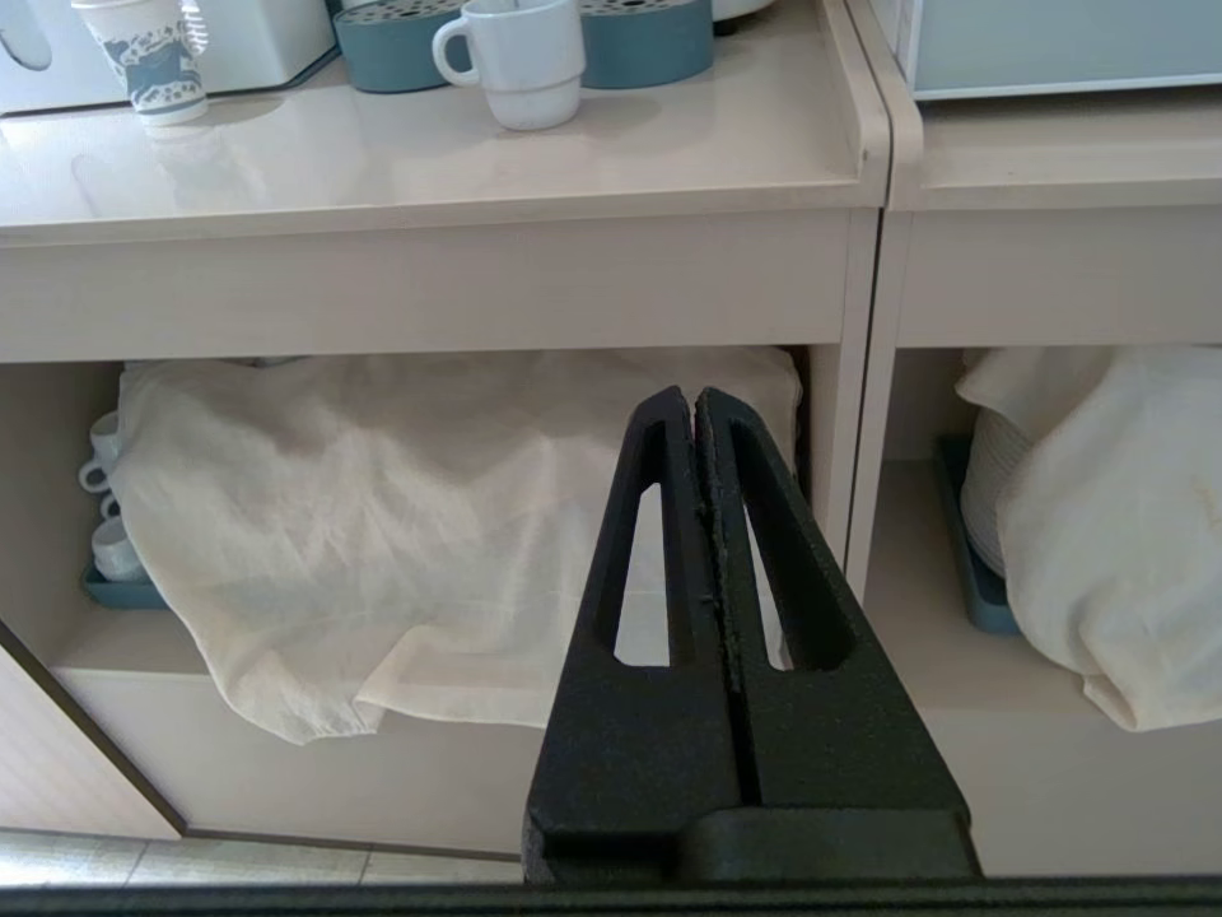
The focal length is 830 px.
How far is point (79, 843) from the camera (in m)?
1.140
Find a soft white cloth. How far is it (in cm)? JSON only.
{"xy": [363, 494], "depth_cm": 78.2}
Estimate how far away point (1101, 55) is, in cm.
45.8
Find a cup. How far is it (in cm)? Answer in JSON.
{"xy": [545, 68], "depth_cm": 51.8}
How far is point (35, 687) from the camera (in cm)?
86.6
